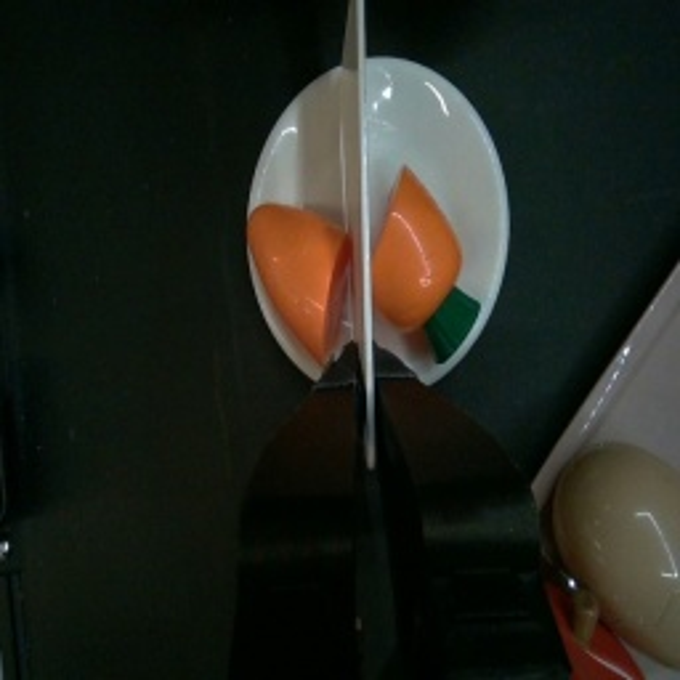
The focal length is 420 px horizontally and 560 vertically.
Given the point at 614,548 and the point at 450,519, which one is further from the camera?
the point at 614,548

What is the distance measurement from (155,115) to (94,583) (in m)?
0.172

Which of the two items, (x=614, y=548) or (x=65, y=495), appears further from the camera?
(x=65, y=495)

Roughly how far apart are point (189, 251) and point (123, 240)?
35 mm

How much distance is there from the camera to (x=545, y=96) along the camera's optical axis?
19.0 cm

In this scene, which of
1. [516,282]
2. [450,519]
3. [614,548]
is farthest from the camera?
[516,282]

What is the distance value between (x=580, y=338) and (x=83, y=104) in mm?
255

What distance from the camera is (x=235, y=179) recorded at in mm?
200

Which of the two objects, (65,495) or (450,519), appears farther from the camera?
(65,495)

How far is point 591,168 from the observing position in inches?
7.34

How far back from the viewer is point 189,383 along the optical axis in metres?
0.196

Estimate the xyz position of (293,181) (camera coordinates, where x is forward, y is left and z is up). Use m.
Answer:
(0.190, 0.021, 0.054)

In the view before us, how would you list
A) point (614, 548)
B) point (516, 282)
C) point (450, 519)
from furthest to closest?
point (516, 282) > point (614, 548) > point (450, 519)

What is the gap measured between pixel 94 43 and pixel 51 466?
16.1 centimetres

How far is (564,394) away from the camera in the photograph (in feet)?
0.592

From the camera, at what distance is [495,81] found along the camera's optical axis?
193mm

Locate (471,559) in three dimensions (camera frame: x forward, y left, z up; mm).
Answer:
(72, -23, -28)

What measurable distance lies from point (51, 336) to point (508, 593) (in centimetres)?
22.1

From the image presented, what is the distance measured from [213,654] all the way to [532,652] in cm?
16.8

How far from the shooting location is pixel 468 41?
0.641 feet

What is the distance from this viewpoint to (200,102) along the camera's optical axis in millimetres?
205

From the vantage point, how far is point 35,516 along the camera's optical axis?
199 mm

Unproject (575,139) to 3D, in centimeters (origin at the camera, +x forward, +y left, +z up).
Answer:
(18.8, -10.7, 6.9)
